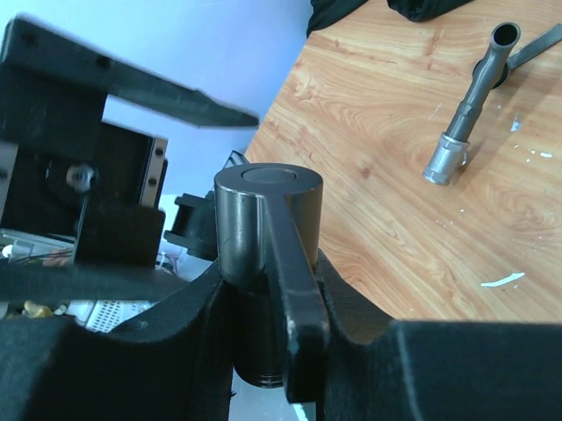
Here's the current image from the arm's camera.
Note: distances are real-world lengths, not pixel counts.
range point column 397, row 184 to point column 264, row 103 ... 45.0 centimetres
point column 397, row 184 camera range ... 41.2 centimetres
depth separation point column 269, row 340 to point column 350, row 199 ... 36.4 centimetres
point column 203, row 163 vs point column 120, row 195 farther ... Point column 203, row 163
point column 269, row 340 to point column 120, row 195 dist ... 17.7 centimetres
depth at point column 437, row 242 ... 34.9 centimetres
